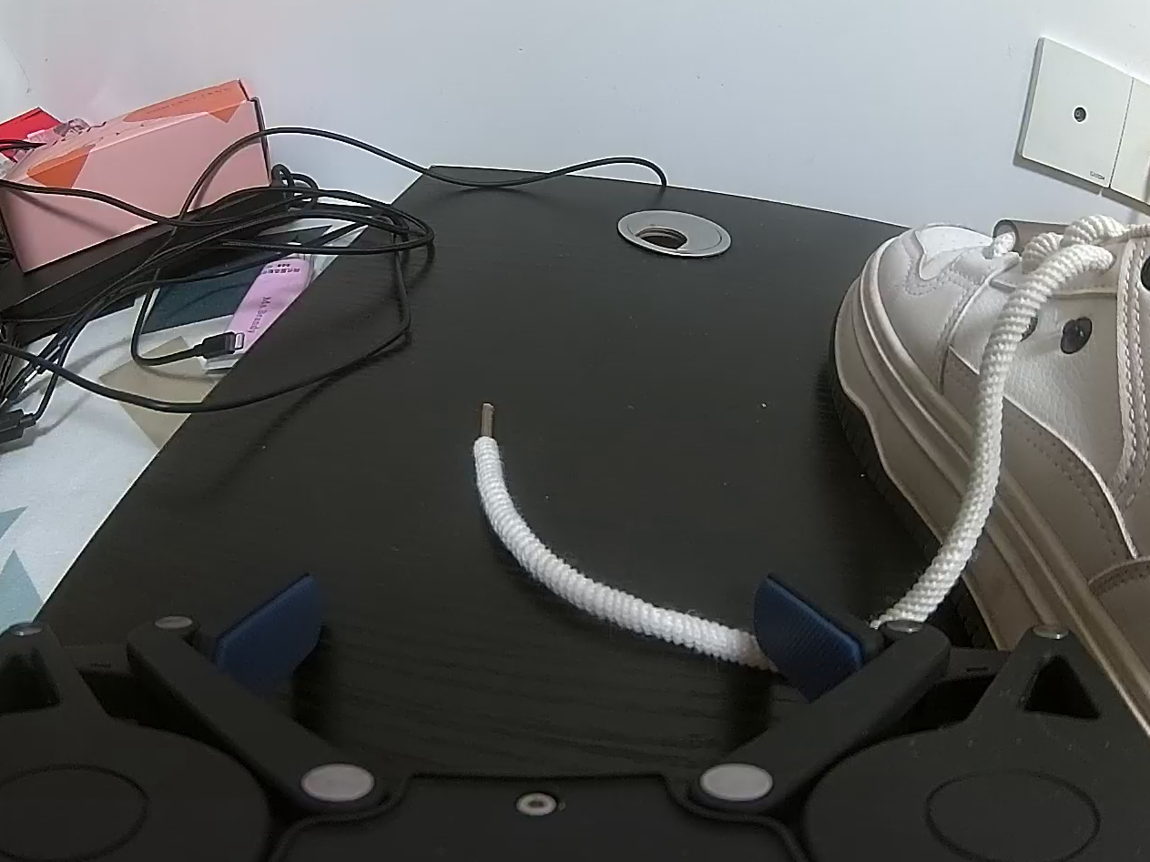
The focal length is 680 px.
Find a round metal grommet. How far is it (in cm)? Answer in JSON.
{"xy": [679, 235], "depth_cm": 33.7}
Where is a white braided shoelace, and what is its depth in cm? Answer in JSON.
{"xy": [1079, 256], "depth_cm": 10.9}
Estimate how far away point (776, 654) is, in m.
0.122
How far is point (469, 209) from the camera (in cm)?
35.9
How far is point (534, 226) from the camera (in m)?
0.340
